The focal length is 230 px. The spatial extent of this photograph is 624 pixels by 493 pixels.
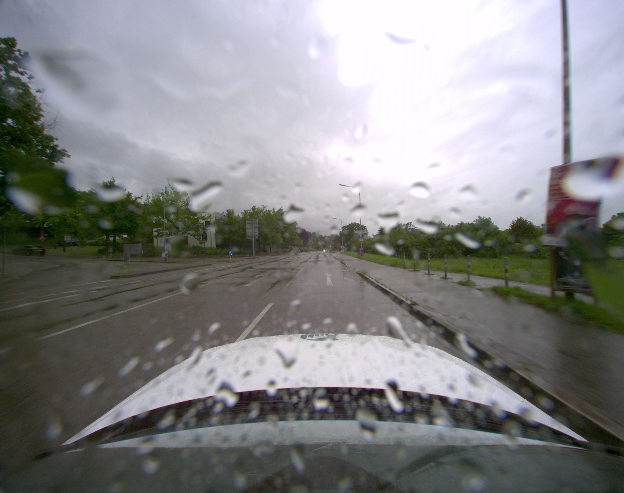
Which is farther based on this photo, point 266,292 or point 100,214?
point 100,214

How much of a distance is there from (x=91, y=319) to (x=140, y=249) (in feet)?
150

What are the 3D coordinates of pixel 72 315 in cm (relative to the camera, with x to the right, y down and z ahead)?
(-569, 163, 544)

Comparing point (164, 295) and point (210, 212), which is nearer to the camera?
point (164, 295)

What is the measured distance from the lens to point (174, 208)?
40612mm

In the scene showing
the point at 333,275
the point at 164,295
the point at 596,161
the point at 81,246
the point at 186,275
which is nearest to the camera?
the point at 596,161

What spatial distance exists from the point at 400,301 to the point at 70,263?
192 ft

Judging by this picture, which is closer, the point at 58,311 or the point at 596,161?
the point at 596,161

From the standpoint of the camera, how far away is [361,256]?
26.3m

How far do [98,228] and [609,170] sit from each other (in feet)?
183

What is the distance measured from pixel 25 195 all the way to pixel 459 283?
76.6 ft

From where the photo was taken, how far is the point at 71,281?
1197 centimetres

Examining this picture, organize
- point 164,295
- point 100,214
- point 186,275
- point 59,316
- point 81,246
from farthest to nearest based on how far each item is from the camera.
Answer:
point 81,246 > point 100,214 > point 186,275 > point 164,295 > point 59,316

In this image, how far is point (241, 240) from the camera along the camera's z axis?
52925 mm

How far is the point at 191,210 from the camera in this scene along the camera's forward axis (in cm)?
4258

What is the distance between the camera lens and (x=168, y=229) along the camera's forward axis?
42.6 m

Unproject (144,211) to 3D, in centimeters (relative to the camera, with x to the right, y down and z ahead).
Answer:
(-2884, -559, 3919)

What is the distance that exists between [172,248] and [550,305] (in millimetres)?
60013

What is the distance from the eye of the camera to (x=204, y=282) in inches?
412

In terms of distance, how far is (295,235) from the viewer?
7964 cm

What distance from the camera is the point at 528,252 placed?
5006 centimetres

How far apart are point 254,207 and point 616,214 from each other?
84571mm

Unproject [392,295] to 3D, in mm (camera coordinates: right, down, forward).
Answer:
(2302, 1511, 7043)
